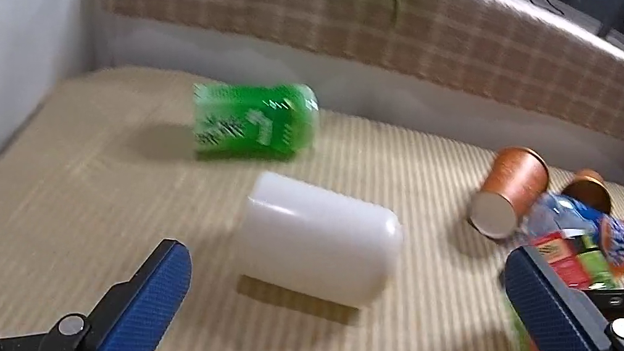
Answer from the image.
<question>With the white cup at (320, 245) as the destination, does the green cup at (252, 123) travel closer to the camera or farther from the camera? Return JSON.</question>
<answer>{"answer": "closer"}</answer>
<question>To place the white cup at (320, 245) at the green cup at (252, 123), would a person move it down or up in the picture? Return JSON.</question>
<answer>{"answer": "up"}</answer>
